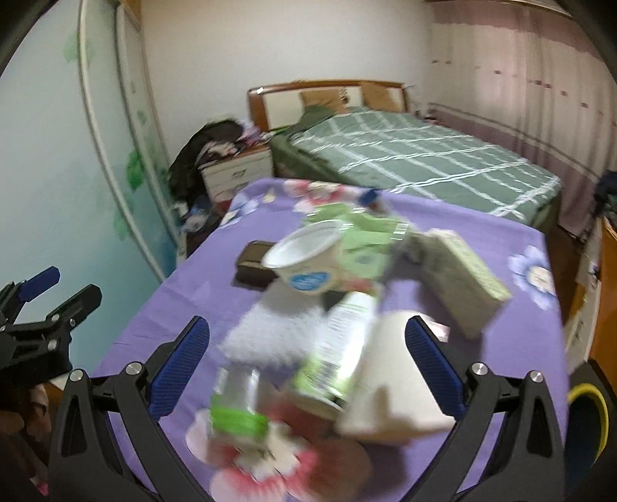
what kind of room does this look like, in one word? bedroom
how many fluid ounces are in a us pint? there are 16 us fluid ounces in a us pint.
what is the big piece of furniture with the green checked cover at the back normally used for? it's a bed, so it's normally used for sleeping or resting on.
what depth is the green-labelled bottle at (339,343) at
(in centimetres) approximately 18 centimeters
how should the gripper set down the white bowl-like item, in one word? gently
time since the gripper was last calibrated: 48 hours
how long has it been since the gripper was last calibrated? it's been 48 hours since the gripper was last calibrated.
